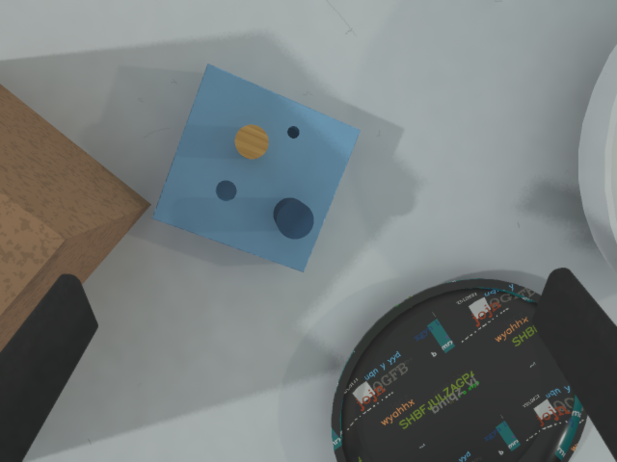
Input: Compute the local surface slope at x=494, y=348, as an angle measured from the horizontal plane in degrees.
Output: 0°
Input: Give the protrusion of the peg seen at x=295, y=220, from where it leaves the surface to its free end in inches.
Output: 1 inch
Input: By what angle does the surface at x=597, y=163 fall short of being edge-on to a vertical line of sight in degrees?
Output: 10°
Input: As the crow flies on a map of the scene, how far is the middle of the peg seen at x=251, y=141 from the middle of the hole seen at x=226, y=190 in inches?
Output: 1 inch
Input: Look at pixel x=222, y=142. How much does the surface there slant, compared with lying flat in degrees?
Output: 0°
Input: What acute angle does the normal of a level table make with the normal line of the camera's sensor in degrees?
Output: 12°
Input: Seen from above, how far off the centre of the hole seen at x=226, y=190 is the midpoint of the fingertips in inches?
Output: 1 inch
